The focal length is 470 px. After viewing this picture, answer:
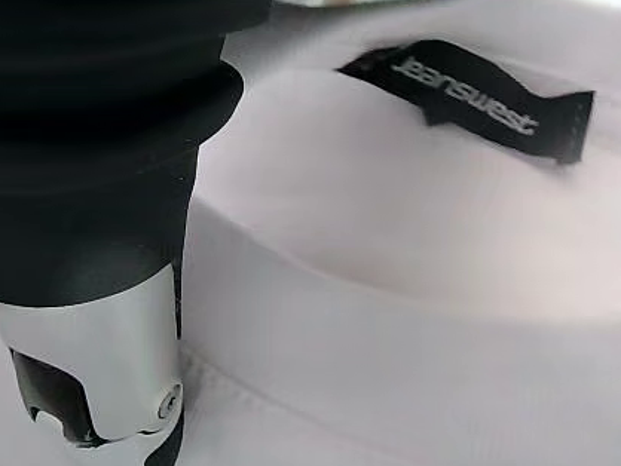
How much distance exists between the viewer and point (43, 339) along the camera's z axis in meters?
0.08

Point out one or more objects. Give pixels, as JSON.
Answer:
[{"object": "white shirt", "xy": [473, 331]}, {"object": "black label", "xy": [467, 95]}]

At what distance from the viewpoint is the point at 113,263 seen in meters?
0.07

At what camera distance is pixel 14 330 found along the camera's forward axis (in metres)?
0.08

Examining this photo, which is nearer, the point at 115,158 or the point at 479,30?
the point at 115,158

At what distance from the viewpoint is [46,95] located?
0.05 metres

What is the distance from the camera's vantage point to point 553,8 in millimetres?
133

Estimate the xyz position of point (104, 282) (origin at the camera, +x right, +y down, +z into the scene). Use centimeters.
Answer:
(-3.3, 0.8, 7.7)

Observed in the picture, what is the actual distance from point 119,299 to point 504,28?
0.13 meters

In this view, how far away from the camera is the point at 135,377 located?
9.1cm

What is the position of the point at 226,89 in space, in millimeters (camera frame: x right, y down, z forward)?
(-11, -20, 63)

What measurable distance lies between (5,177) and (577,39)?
15.2 centimetres

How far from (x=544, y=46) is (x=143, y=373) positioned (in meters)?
0.14

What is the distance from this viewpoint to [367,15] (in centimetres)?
12.4

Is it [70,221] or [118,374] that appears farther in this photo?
[118,374]

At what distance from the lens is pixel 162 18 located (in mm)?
47
